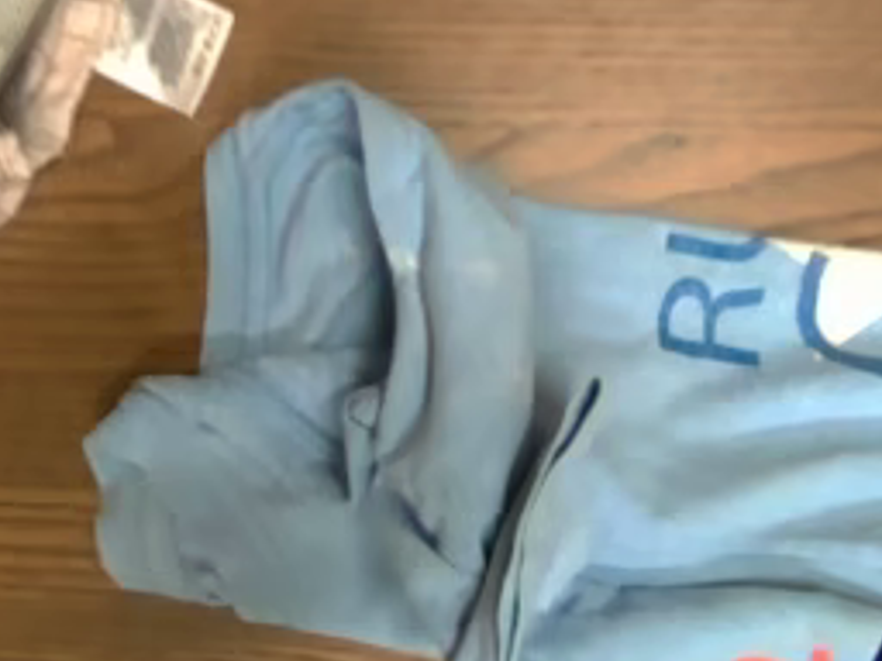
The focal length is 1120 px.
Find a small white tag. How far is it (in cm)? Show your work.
Position in the image: (173, 25)
Edges: (117, 21), (214, 65)
Apparent size = √((214 - 117)² + (65 - 21)²) = 107 px
True size ≈ 3.5 cm
Distance = focal length × true size / apparent size = 1120 × 3.5 / 107 = 36.6 cm
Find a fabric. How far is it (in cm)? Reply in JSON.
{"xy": [577, 452], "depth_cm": 28.6}
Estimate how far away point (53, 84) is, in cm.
35.1
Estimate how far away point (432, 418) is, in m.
0.31
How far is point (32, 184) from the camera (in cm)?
37.0
